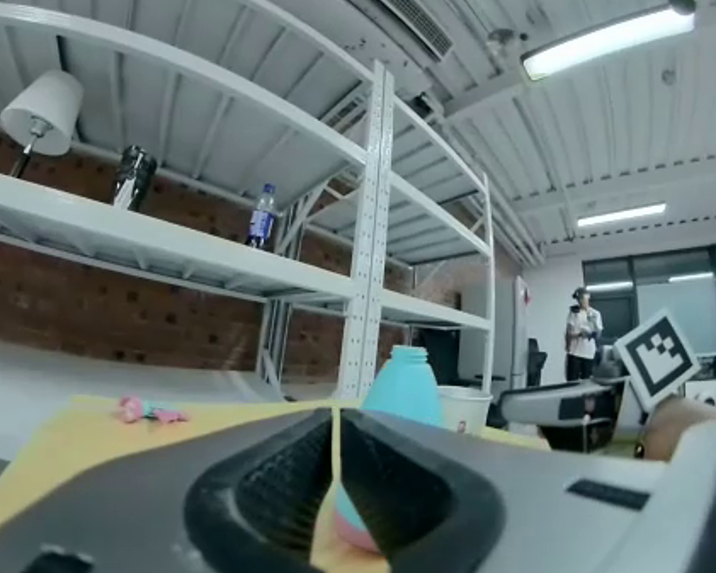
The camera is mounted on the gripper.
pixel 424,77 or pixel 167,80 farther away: Pixel 424,77.
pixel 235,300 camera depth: 108.2 centimetres.
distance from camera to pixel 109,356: 71.1 centimetres.
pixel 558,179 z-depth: 255.4 centimetres.
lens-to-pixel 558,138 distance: 201.5 centimetres.
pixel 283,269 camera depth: 54.1 centimetres.
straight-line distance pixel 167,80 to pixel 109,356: 95.3 centimetres.
